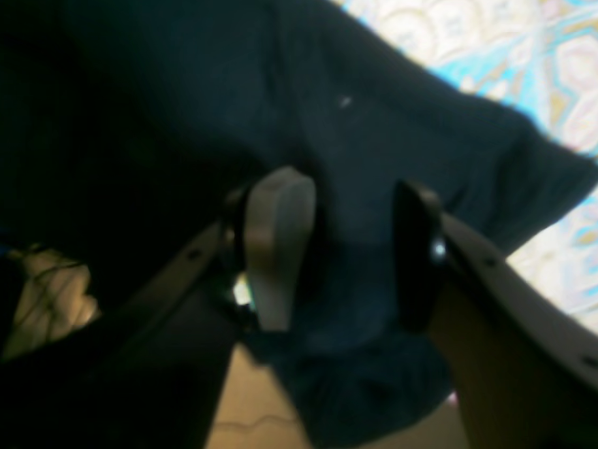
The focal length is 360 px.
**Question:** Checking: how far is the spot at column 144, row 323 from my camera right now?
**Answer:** Around 6.7 cm.

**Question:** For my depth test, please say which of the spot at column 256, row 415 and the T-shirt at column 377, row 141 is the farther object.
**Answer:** I think the spot at column 256, row 415.

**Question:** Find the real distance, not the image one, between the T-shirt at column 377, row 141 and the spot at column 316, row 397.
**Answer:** Estimated: 14.3 cm.

